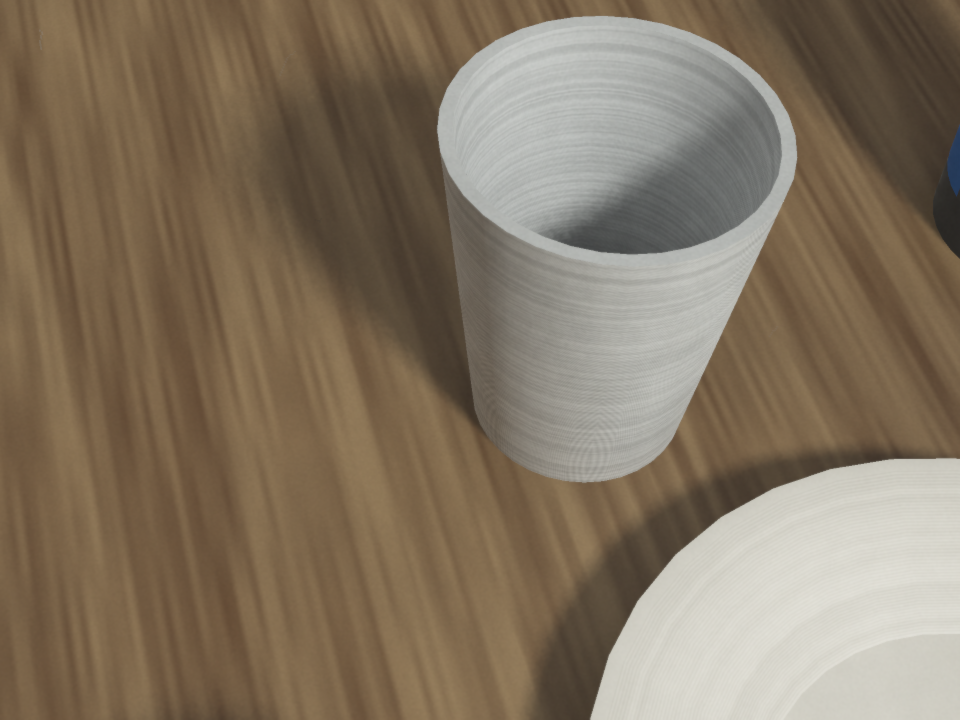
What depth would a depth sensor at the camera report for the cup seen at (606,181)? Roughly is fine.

37cm.

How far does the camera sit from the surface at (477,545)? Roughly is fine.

36cm.

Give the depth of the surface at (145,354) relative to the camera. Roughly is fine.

39cm.

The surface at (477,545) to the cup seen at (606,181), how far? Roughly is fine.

9cm.

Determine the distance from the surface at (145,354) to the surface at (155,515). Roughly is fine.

5cm.

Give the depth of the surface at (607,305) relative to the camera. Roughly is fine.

31cm.

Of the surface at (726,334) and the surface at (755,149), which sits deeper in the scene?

The surface at (726,334).

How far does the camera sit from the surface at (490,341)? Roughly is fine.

35cm.

